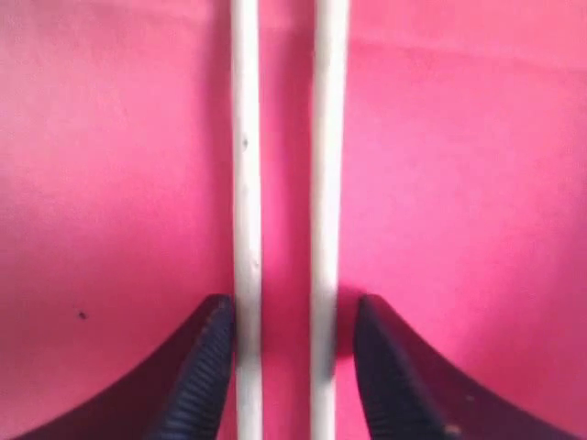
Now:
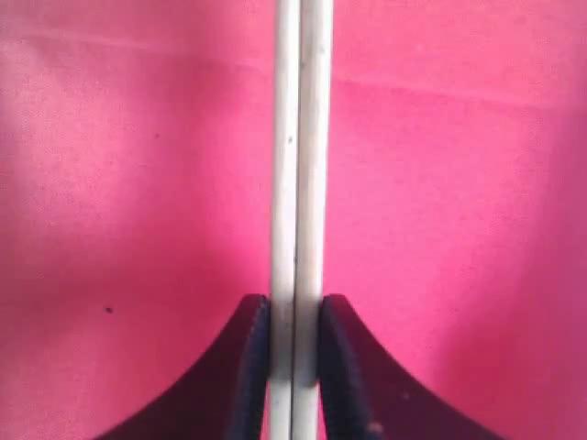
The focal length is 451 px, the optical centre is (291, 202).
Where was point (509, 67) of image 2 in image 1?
[548, 20]
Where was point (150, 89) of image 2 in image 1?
[114, 52]
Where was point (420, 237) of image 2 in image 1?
[437, 227]
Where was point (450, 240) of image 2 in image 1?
[473, 230]
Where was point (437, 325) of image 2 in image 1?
[455, 328]
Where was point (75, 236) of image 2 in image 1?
[34, 228]
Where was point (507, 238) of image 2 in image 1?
[540, 227]
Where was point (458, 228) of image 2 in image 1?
[482, 216]
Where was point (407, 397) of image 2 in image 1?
on the gripper
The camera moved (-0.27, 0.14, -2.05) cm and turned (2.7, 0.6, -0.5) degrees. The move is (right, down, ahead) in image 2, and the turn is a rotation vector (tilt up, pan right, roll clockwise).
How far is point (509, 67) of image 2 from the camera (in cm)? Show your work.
Match in image 1: (548, 20)
Lens distortion: small
With the camera's turn undone = (548, 20) rotated by (-2.7, -0.6, 0.5) degrees = (539, 47)
Shift in x = 539 - 509 = 30 px
Pixels from centre = 539 - 291 = 248 px
Depth = (focal length × move right - pixels from centre × move ahead) / shift = (451 × (-0.27) - 248 × (-2.05)) / 30 = (-121.77 - (-508.4)) / 30 = 386.63 / 30 = 12.9 cm
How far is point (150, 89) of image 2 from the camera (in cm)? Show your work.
Match in image 1: (114, 52)
Lens distortion: small
With the camera's turn undone = (114, 52) rotated by (-2.7, -0.6, 0.5) degrees = (112, 73)
Shift in x = 112 - 150 = -38 px
Pixels from centre = 112 - 291 = -179 px
Depth = (focal length × move right - pixels from centre × move ahead) / shift = (451 × (-0.27) - (-179) × (-2.05)) / (-38) = (-121.77 - 366.95) / (-38) = -488.72 / (-38) = 12.9 cm
